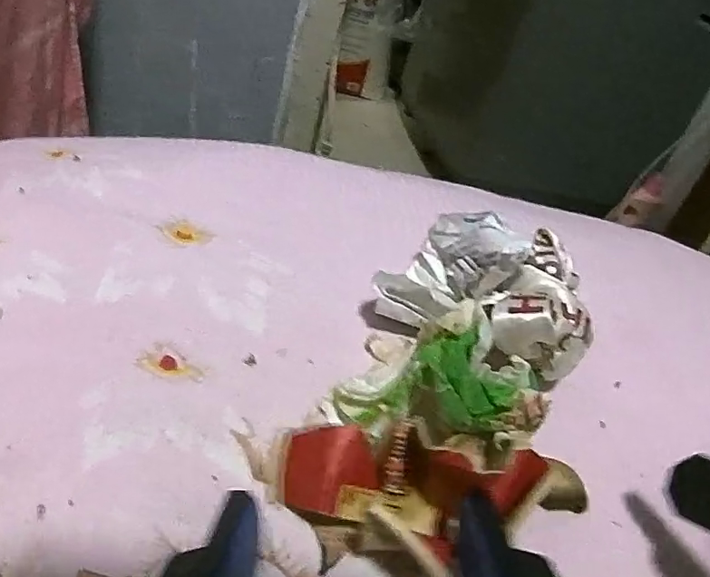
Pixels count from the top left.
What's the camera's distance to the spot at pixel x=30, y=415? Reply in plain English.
The spot at pixel x=30, y=415 sits about 0.115 meters away.
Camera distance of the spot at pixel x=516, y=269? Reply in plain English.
I'd estimate 0.167 meters.
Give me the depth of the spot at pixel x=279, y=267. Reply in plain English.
I'd say 0.176 meters.
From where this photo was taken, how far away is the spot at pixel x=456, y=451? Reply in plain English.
Its depth is about 0.131 meters.
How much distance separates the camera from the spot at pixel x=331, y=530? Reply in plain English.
The spot at pixel x=331, y=530 sits about 0.120 meters away.
